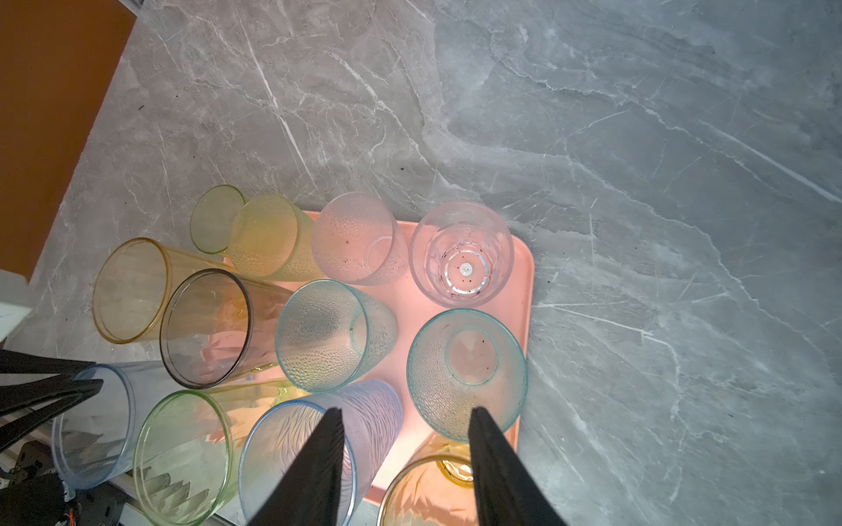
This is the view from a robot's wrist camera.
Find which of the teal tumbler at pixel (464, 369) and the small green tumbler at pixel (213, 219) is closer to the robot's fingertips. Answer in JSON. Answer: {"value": "teal tumbler"}
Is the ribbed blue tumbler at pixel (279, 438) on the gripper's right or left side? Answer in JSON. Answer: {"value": "left"}
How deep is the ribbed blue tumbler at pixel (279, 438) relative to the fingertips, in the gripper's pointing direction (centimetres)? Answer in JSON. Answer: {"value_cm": 6.3}
